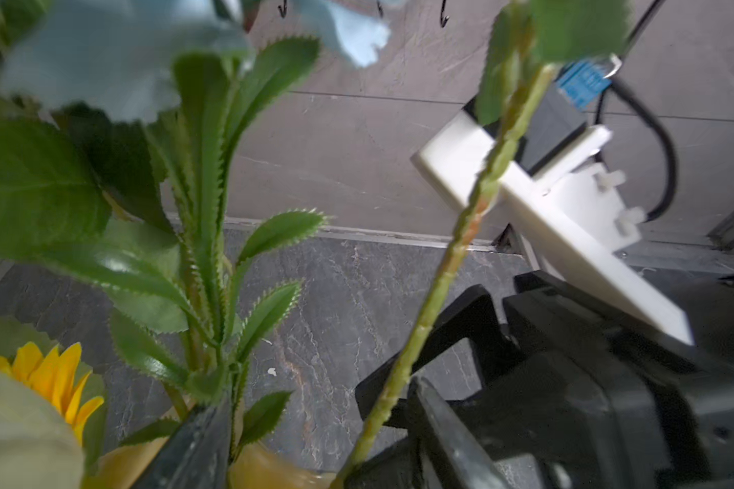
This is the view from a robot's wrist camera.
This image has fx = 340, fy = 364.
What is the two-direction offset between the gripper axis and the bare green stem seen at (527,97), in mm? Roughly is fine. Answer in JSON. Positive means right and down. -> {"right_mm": 50, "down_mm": -73}
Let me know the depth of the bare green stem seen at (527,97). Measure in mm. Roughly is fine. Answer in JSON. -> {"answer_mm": 81}
